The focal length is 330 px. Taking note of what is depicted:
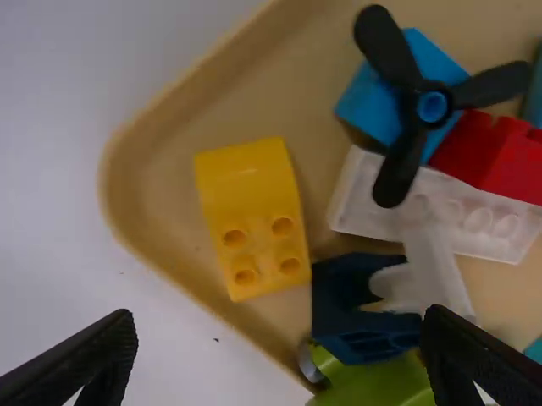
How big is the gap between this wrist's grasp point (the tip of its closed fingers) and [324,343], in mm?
39

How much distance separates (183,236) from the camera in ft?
0.432

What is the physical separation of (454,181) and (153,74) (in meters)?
0.114

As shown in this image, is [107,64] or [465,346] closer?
[465,346]

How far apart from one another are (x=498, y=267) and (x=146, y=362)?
0.185 meters

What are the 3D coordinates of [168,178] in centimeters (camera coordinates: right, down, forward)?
(-4.0, -1.0, 12.2)

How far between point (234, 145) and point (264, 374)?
129 mm

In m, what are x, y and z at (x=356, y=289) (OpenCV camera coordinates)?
(0.032, 0.035, 0.138)

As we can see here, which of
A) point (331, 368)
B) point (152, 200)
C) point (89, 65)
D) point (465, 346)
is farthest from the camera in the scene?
point (331, 368)

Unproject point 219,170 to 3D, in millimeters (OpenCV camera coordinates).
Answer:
(-19, -12, 109)

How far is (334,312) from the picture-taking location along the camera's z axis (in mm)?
125

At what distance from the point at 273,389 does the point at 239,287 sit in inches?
3.96

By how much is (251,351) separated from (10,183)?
0.419 feet

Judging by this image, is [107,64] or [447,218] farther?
[447,218]

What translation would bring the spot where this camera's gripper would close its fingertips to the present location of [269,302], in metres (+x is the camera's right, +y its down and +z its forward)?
(-0.004, 0.010, 0.057)

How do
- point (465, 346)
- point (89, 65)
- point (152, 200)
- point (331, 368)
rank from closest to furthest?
point (465, 346)
point (89, 65)
point (152, 200)
point (331, 368)

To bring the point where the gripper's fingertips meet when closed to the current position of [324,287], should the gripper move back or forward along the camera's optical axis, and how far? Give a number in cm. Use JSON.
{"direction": "forward", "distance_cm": 3.9}

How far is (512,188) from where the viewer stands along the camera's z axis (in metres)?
0.111

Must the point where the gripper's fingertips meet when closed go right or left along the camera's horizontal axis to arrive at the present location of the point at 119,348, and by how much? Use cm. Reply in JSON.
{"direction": "left", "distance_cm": 4.2}

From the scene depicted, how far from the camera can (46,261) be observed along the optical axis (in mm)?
128

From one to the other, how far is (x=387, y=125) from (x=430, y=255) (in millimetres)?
50

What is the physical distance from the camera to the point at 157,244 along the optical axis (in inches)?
5.04

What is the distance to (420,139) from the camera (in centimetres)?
10.1

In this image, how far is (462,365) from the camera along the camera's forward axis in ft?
0.246

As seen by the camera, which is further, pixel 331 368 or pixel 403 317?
pixel 331 368

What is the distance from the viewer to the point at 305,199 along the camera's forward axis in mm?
135

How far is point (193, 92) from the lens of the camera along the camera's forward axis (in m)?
0.110
